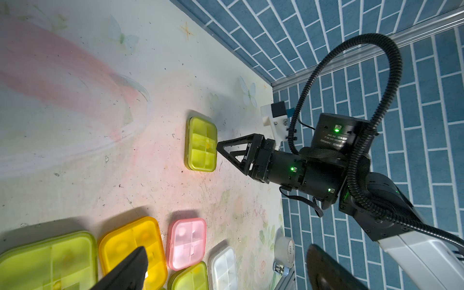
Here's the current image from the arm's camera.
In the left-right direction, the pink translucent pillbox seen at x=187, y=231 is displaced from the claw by 0.066 metres left.
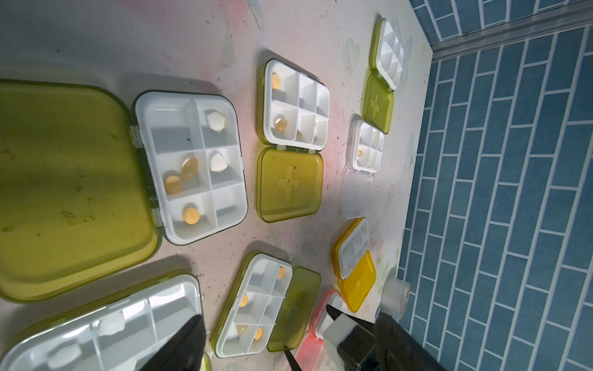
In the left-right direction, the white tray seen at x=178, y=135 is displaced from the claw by 0.073 metres left.
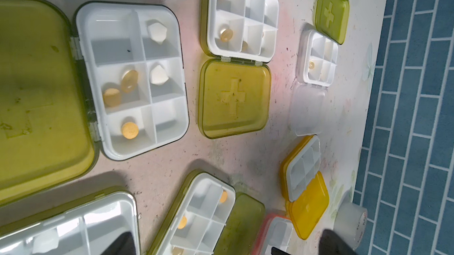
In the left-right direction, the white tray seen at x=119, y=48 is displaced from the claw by 0.068 metres left.
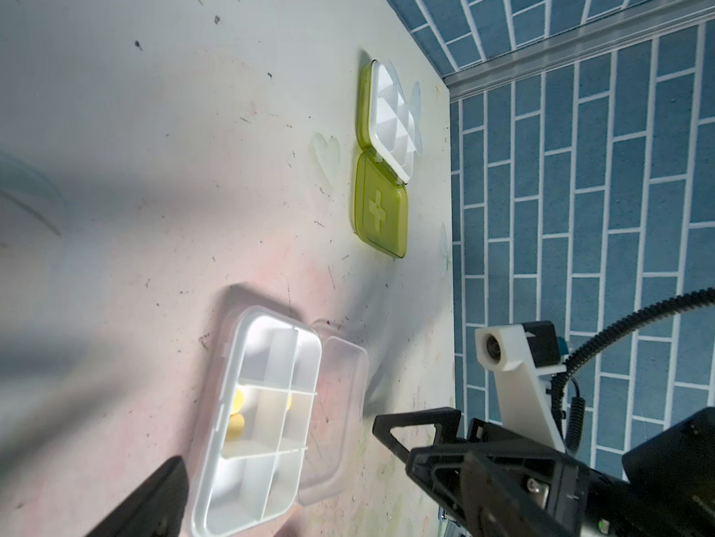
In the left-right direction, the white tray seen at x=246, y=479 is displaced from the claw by 0.040 metres left.
